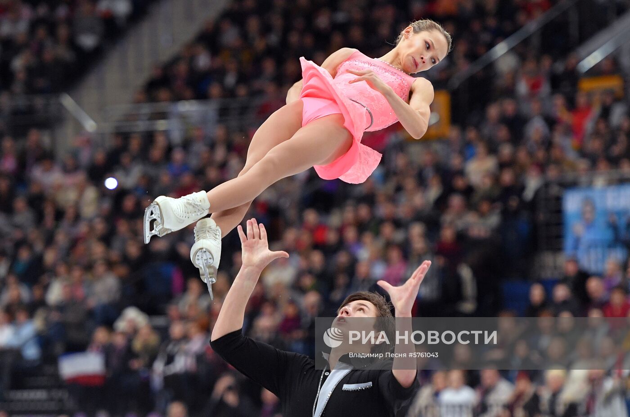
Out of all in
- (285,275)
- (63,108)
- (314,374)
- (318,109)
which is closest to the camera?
(314,374)

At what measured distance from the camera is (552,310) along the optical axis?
637 inches

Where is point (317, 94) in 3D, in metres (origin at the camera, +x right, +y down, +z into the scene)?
(0.02, -0.59, 8.84)

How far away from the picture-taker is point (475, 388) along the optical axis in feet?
50.8

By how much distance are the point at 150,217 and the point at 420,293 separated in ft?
35.7

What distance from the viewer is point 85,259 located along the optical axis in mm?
22297

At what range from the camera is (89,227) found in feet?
75.3

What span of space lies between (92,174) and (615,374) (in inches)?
483

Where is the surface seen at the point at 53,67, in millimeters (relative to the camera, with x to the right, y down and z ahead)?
(-4502, -2431, 29500)

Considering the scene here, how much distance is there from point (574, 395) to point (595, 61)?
27.3 feet

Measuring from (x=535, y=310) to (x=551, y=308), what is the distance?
0.88 ft

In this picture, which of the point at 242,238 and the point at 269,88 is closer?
the point at 242,238

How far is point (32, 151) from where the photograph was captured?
26109 mm

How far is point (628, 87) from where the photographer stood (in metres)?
20.3

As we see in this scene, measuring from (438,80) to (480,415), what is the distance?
854 centimetres

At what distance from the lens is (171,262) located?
2087cm

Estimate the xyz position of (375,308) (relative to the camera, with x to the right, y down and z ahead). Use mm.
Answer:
(255, 423, 7266)

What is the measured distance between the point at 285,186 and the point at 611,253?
18.7 feet

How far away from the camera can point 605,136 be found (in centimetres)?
1902

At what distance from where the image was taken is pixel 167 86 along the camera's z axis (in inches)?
1144

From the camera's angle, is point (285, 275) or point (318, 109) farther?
point (285, 275)

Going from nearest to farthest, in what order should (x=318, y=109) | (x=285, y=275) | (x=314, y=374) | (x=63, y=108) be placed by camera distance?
(x=314, y=374)
(x=318, y=109)
(x=285, y=275)
(x=63, y=108)

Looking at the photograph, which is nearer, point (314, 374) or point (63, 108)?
point (314, 374)
